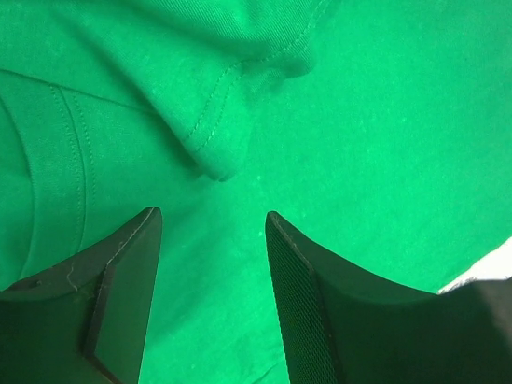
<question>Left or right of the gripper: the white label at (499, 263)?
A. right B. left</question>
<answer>A</answer>
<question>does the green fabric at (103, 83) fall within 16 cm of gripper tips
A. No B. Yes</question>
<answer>B</answer>
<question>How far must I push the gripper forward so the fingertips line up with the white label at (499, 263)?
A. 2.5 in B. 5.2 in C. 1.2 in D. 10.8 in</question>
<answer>A</answer>
